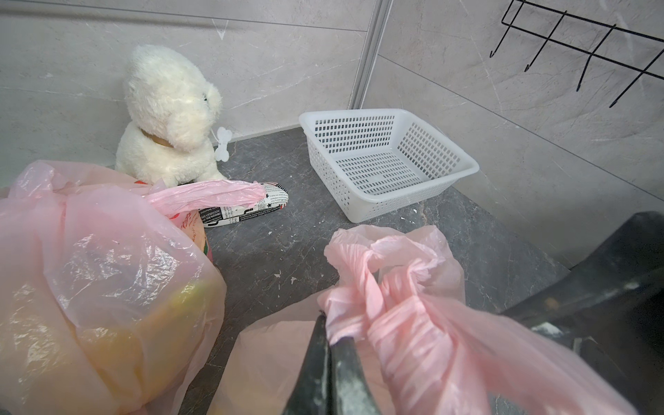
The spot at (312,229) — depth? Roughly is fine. Roughly 43 centimetres.
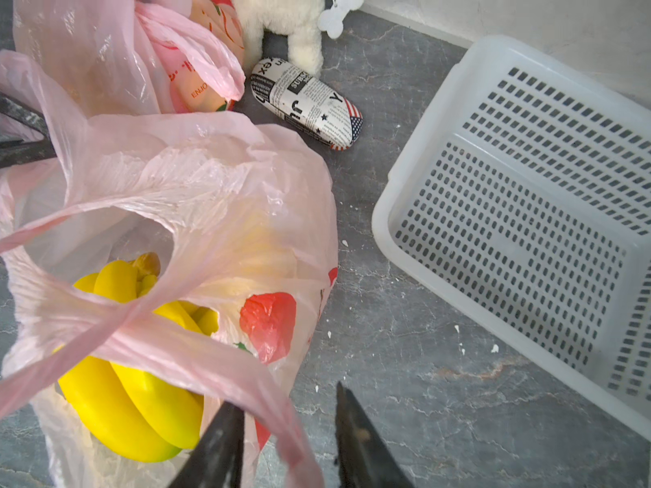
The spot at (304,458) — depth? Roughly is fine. Roughly 8 centimetres.
